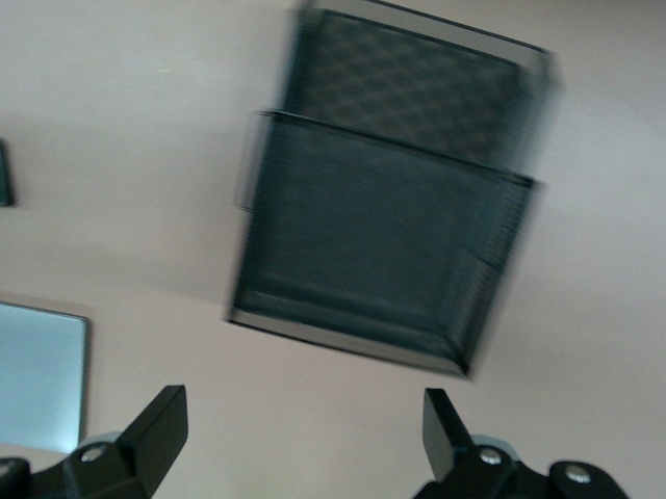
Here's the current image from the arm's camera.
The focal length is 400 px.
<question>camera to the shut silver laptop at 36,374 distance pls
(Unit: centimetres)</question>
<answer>Around 55.9cm.</answer>
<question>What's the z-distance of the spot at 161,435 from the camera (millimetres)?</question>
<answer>Around 127mm.</answer>
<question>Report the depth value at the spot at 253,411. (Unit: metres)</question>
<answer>Around 0.572m.</answer>
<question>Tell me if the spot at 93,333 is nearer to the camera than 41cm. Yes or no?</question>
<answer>No.</answer>
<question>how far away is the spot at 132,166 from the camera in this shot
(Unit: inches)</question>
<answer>Around 19.7in.</answer>
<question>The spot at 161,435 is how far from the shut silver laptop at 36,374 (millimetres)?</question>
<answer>Around 576mm.</answer>
